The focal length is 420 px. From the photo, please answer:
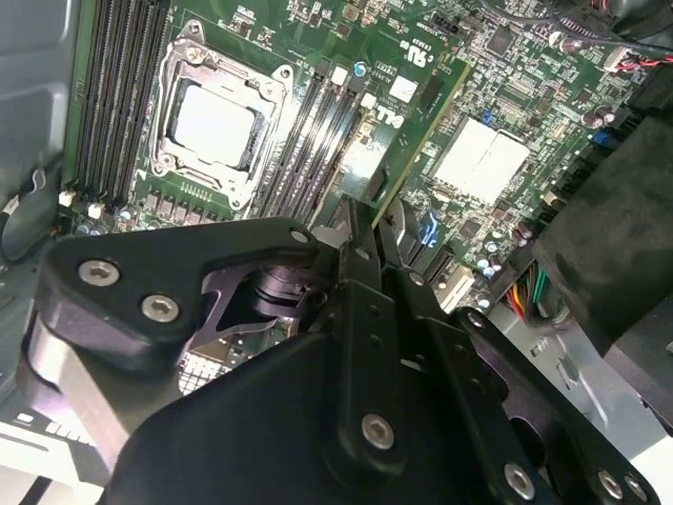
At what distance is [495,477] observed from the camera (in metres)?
0.064

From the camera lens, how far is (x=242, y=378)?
0.070m

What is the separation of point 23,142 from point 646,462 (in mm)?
364

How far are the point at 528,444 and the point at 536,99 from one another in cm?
21.4

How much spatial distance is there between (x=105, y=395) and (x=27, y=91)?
0.239m

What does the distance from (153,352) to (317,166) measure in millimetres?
219

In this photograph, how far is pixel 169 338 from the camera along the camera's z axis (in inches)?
2.64

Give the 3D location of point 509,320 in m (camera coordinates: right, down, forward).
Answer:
(0.126, 0.051, 0.299)

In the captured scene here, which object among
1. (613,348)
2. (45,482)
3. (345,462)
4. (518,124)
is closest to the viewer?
(345,462)

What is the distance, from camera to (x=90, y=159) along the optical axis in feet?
0.911

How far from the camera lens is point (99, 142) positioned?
27.0 centimetres

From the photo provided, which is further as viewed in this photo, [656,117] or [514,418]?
[656,117]

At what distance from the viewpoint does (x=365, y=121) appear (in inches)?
10.10

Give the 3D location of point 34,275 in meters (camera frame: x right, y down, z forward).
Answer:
(-0.205, 0.017, 0.280)

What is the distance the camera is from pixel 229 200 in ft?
0.943

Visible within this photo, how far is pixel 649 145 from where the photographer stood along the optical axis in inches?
8.30

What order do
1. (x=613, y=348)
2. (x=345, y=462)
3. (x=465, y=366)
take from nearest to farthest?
(x=345, y=462)
(x=465, y=366)
(x=613, y=348)

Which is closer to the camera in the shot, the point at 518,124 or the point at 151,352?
the point at 151,352

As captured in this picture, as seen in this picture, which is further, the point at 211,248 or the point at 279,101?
the point at 279,101

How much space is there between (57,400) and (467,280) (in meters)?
0.262

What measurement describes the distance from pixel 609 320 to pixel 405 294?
0.429 ft

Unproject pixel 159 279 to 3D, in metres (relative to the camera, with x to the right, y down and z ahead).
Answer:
(-0.032, 0.005, 0.076)

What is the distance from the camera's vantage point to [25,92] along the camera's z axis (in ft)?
0.741
